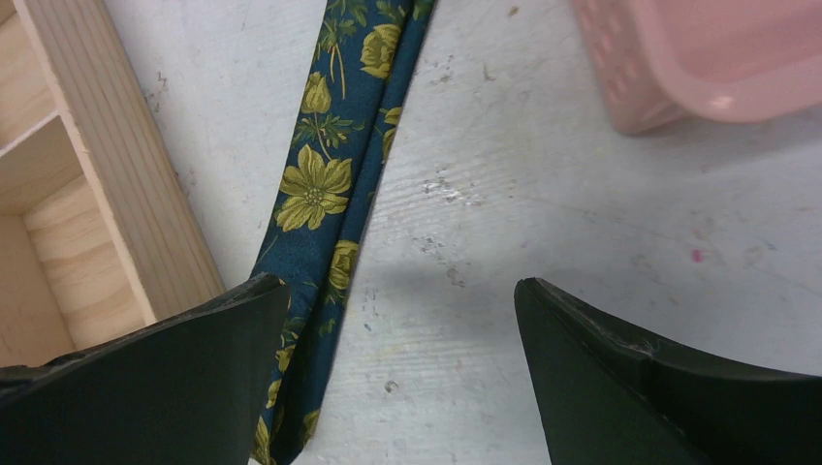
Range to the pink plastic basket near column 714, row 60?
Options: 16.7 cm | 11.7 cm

16.7 cm

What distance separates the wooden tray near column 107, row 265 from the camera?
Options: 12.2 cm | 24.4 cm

24.4 cm

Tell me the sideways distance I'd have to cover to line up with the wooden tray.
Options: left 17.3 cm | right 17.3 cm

left 17.3 cm

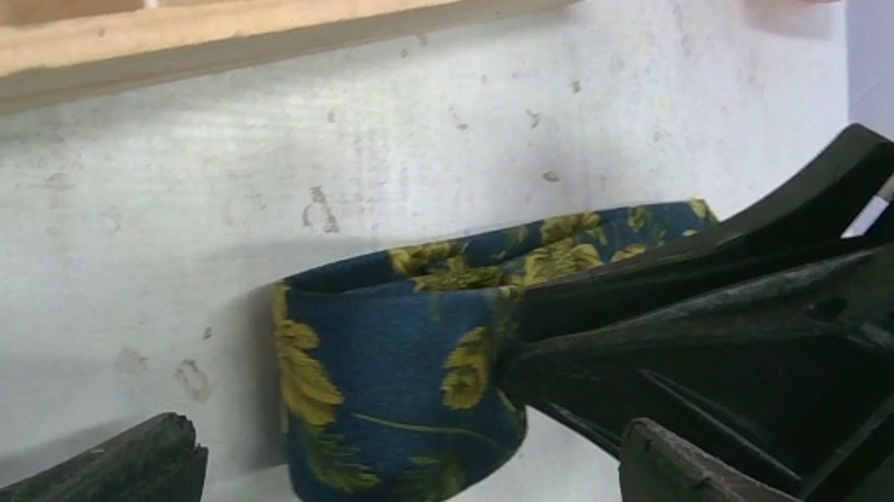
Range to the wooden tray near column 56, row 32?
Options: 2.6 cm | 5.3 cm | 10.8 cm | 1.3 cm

10.8 cm

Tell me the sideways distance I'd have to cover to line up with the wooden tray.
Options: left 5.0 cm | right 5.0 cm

left 5.0 cm

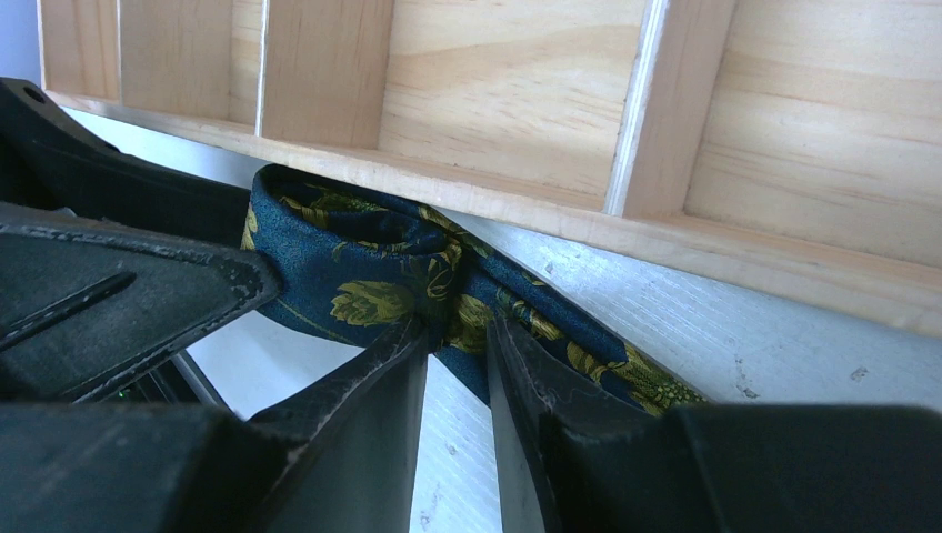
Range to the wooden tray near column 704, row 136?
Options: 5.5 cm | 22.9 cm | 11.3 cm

11.3 cm

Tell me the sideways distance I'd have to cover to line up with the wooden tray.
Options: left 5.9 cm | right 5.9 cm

right 5.9 cm

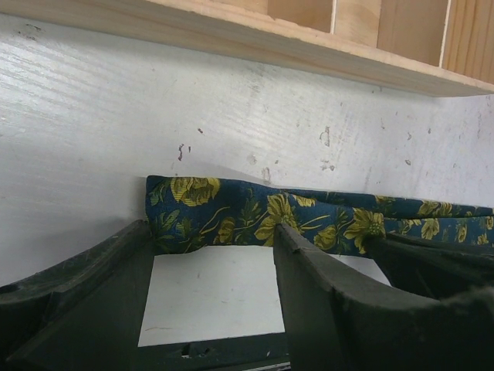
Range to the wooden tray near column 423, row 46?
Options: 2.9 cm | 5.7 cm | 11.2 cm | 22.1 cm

22.1 cm

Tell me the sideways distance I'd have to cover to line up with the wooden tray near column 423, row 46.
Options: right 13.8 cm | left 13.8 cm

right 13.8 cm

